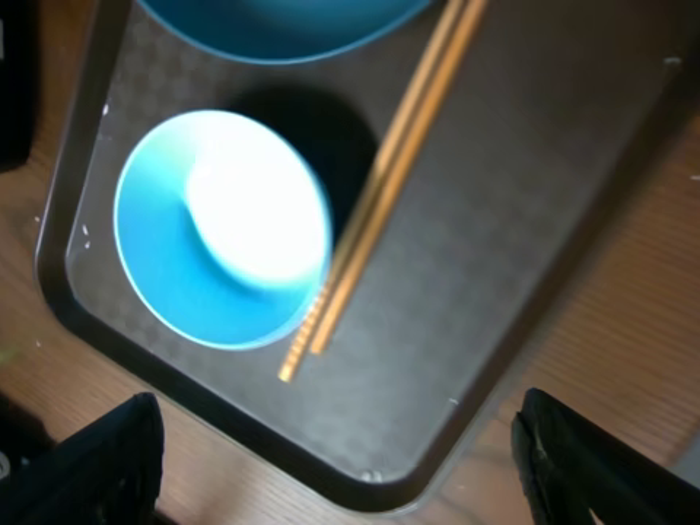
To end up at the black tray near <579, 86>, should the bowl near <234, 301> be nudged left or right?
right

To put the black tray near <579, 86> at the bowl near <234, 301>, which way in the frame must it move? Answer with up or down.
down

